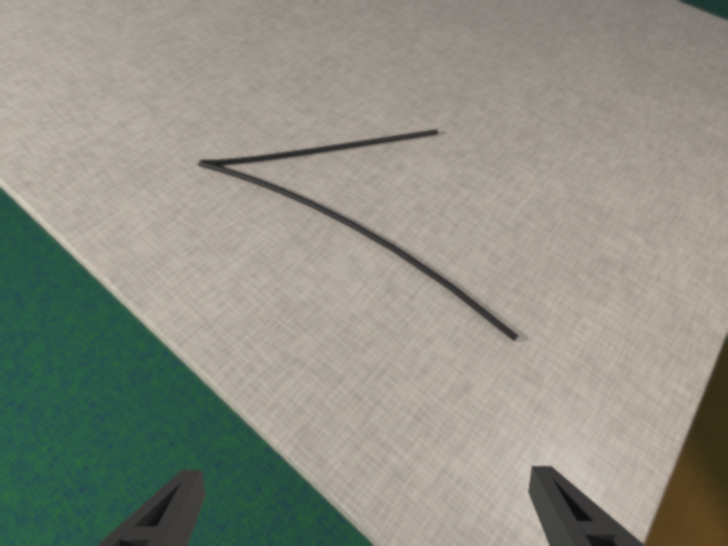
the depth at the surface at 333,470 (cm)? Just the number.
27.9

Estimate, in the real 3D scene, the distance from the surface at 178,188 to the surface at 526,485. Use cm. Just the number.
34.9

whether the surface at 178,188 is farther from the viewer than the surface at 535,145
no

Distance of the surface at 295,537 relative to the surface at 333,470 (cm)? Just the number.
72.1

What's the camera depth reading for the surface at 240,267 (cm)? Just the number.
35.3

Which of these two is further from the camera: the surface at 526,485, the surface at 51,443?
surface at 51,443

